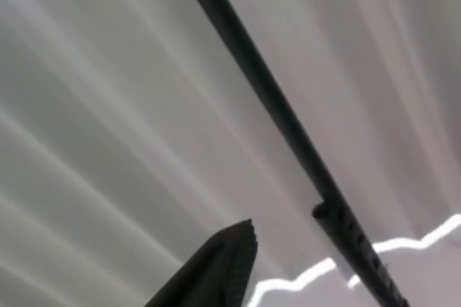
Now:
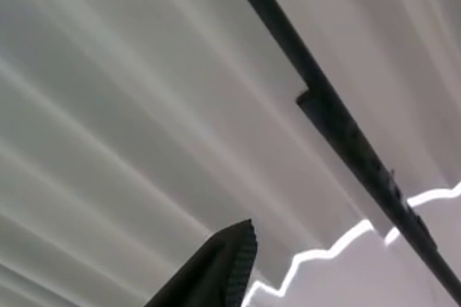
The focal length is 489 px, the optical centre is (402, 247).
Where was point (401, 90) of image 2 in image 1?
[381, 146]
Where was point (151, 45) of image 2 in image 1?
[138, 90]
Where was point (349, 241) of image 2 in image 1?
[314, 277]
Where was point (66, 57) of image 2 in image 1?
[46, 95]
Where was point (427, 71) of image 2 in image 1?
[406, 131]
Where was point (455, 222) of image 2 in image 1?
[422, 273]
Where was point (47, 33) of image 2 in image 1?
[28, 71]
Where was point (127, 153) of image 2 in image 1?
[100, 188]
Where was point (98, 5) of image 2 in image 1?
[86, 49]
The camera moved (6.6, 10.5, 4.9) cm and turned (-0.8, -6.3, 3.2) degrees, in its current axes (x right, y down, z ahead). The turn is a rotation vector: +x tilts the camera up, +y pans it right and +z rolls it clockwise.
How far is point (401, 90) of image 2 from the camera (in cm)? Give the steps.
In image 1: (381, 146)
Lens distortion: small
Without the rotation = (381, 146) rotated by (0.8, 6.3, -3.2) degrees = (429, 139)
Disparity in y = 139 - 90 = 49 px
Pixels from centre = 139 - 247 = -108 px
Depth = (focal length · move down - pixels from centre · move ahead) / disparity = (489 · 10.5 - (-108) · 4.9) / 49 = (5134.5 - (-529.2)) / 49 = 5663.7 / 49 = 115.6 cm
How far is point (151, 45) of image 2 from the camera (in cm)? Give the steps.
In image 1: (138, 90)
Lens distortion: small
Without the rotation = (138, 90) rotated by (0.8, 6.3, -3.2) degrees = (195, 104)
Disparity in y = 104 - 45 = 59 px
Pixels from centre = 104 - 247 = -143 px
Depth = (focal length · move down - pixels from centre · move ahead) / disparity = (489 · 10.5 - (-143) · 4.9) / 59 = (5134.5 - (-700.7)) / 59 = 5835.2 / 59 = 98.9 cm
